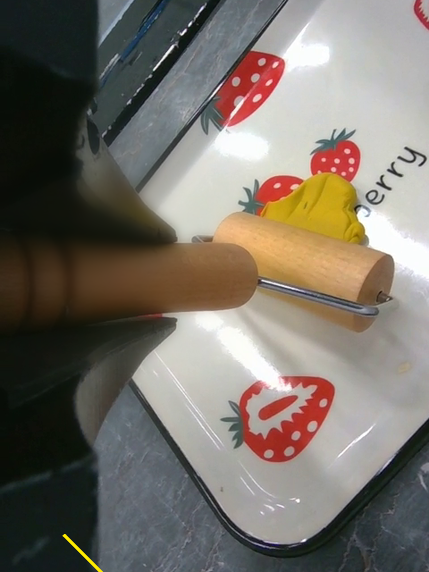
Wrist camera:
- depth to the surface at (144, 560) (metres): 0.24
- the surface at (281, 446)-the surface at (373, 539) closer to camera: surface at (373, 539)
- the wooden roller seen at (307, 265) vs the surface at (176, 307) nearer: surface at (176, 307)
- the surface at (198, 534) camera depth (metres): 0.23
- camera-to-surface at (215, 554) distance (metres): 0.22
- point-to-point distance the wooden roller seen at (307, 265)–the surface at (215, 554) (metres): 0.17
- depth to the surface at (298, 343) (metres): 0.23
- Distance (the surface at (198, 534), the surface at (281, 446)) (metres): 0.07
